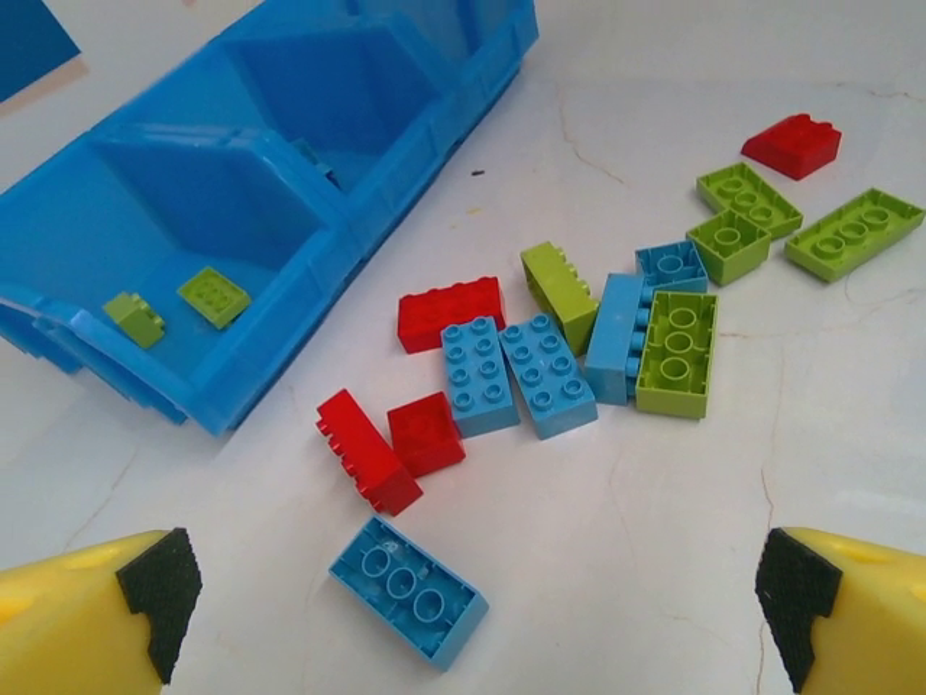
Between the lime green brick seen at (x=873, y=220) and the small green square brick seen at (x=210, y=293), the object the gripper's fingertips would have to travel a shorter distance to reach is the lime green brick.
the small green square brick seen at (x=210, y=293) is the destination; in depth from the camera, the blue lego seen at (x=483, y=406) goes farther
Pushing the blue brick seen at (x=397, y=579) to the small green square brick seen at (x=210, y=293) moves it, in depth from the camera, farther
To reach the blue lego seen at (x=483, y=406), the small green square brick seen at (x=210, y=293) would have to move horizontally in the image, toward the right.
